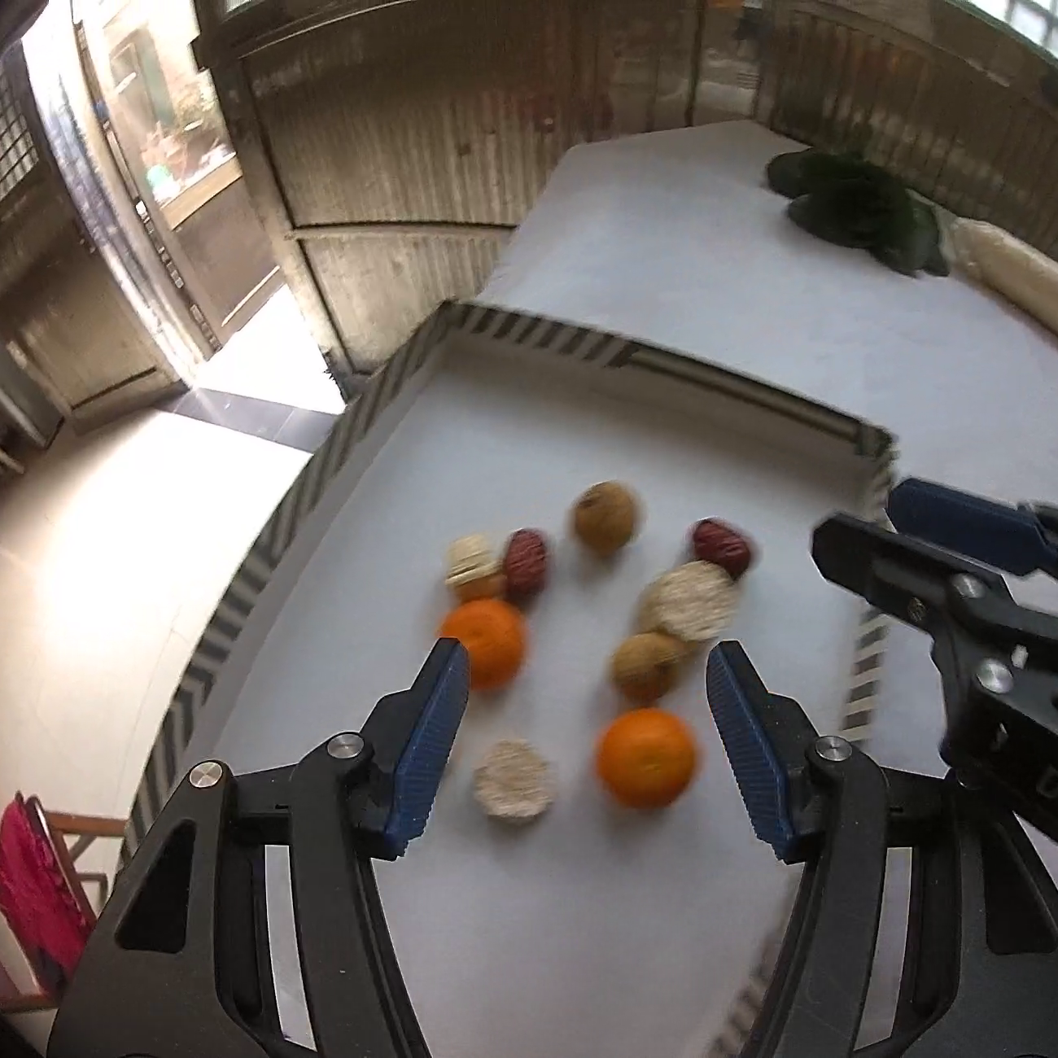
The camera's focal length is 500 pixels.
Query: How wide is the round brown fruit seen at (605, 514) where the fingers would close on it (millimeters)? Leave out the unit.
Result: 28
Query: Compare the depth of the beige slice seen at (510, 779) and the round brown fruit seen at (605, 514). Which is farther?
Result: round brown fruit
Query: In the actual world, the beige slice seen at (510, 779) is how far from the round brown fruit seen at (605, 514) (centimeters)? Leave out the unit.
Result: 9.6
